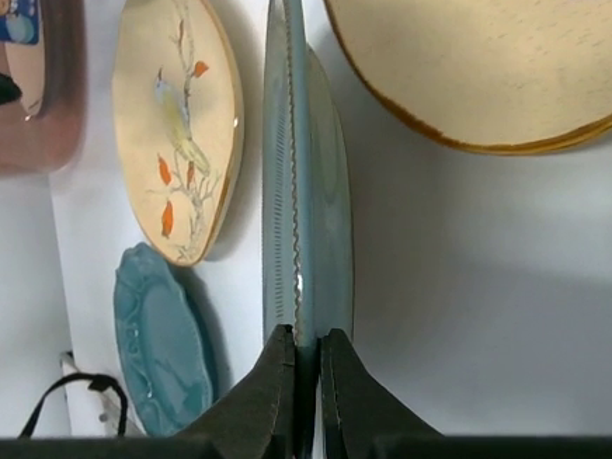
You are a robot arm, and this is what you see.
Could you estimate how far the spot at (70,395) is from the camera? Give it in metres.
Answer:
0.866 metres
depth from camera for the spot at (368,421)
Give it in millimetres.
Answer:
83 millimetres
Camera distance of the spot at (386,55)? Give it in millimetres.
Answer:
227 millimetres
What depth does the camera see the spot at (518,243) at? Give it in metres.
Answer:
0.207 metres
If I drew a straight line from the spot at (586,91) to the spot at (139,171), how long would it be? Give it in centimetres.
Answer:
37.3 centimetres
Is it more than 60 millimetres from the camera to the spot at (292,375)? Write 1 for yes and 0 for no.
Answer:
1
